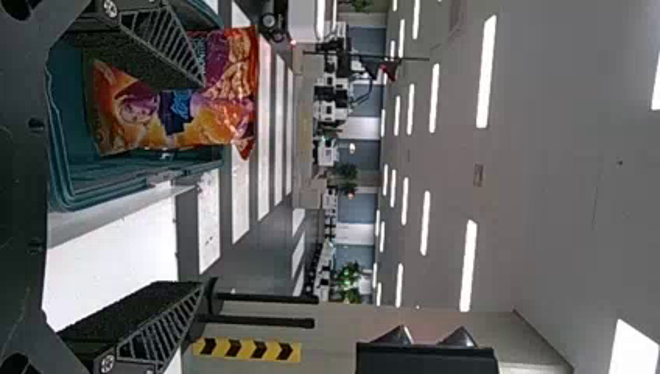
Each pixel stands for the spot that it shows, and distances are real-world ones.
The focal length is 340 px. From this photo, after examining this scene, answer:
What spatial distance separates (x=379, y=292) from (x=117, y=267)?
41.147 ft

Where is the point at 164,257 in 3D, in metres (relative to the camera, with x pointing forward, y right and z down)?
(0.632, -0.312, 0.136)

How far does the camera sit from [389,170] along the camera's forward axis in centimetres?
1190.9

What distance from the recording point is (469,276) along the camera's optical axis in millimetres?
4244

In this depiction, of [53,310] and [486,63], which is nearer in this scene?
[53,310]

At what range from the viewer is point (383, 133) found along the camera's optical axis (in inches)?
490.66

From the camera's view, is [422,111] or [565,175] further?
[422,111]

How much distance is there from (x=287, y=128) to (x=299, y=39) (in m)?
1.85

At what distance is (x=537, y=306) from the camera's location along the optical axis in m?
2.78

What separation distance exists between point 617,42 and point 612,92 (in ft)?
1.00

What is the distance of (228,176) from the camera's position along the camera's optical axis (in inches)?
120.53

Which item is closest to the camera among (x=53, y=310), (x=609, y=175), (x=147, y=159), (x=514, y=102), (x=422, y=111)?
(x=53, y=310)

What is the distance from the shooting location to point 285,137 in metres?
5.77

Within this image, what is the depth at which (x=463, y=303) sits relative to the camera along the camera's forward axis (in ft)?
14.25

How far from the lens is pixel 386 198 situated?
40.400 ft

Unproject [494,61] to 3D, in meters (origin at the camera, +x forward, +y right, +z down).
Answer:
(3.820, 1.868, -1.411)

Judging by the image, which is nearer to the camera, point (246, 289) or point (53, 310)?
point (53, 310)

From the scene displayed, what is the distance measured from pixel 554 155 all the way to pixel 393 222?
26.677 feet

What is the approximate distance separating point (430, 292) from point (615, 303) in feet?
13.71

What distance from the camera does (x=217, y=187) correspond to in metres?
2.82

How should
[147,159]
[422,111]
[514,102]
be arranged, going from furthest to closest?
[422,111]
[514,102]
[147,159]

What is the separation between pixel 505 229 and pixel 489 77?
5.882 ft

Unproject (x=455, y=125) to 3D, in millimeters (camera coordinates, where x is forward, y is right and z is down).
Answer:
(5112, 1898, -910)
